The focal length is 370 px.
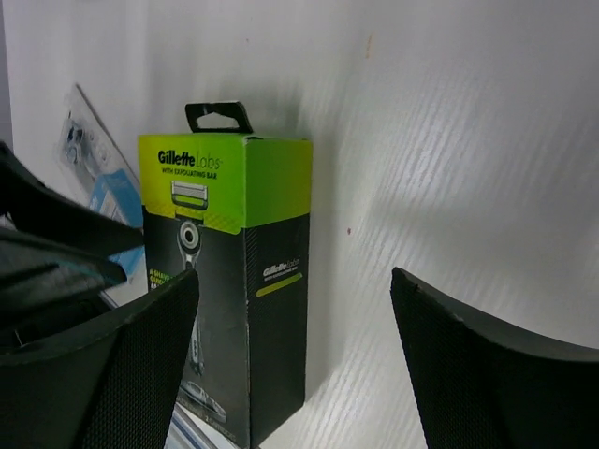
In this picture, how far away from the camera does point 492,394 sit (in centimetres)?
7.3

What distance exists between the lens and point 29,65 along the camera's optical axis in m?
0.434

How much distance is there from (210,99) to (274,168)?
10.4 cm

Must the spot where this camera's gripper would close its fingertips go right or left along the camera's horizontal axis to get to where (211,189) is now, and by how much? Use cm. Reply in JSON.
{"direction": "left", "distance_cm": 4.4}

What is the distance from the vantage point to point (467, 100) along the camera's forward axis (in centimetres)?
15.9

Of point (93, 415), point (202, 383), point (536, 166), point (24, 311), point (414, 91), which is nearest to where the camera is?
point (93, 415)

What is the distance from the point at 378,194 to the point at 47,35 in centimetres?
41.8

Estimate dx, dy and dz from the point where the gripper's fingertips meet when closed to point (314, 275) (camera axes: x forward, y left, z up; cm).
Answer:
(8.1, -1.2, -1.1)

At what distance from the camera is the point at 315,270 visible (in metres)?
0.228

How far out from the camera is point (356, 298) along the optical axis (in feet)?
0.700

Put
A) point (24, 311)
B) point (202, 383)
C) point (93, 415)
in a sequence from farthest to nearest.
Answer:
point (202, 383), point (24, 311), point (93, 415)

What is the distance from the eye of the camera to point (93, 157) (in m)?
0.375

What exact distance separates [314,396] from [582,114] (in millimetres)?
217

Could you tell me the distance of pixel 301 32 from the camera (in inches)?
8.00

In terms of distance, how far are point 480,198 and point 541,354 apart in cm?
11.2

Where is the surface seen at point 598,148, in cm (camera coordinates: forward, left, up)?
(13.6, -11.3, 2.9)

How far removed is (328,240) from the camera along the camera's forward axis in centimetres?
21.8

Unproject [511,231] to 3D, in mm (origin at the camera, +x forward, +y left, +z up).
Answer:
(158, -93, -3)

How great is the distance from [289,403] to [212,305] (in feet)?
0.286

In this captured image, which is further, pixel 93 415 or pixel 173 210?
pixel 173 210

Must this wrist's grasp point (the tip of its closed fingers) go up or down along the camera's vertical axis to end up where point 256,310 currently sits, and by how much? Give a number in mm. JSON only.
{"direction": "down", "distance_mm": 25}

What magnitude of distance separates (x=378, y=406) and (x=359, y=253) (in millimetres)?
94

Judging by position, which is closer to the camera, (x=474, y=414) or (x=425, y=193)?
(x=474, y=414)

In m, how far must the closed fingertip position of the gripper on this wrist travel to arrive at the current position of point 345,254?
0.070

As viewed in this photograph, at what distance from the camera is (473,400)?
0.081 meters

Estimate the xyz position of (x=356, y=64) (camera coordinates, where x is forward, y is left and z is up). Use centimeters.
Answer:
(18.8, -3.0, 8.3)
